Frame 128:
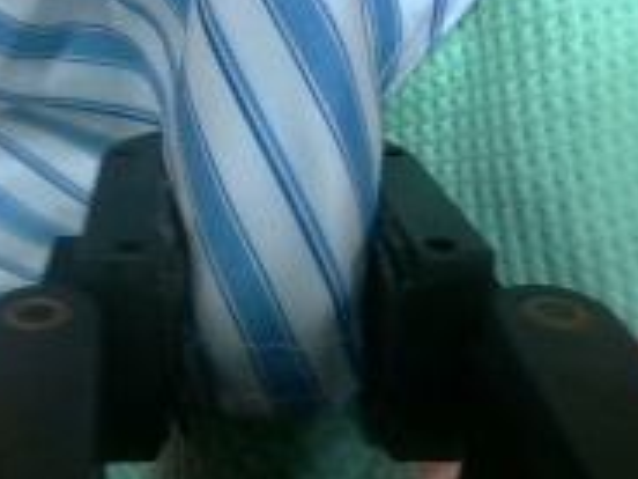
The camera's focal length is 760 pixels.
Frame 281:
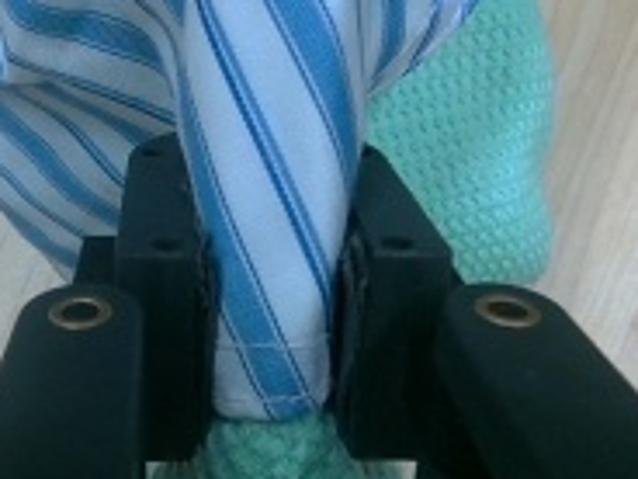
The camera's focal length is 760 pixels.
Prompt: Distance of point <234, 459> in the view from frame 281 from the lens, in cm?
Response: 8.6

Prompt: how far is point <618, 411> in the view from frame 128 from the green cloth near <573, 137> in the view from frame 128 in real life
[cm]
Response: 4.7

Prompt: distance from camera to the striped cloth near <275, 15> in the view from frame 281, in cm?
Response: 8.1

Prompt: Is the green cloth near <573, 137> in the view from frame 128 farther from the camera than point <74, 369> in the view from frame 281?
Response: yes

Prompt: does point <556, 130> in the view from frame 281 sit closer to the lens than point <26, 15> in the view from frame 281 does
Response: no

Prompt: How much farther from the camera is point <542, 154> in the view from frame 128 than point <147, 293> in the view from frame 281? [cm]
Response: 2.5

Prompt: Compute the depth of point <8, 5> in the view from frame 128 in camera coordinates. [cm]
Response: 9.0

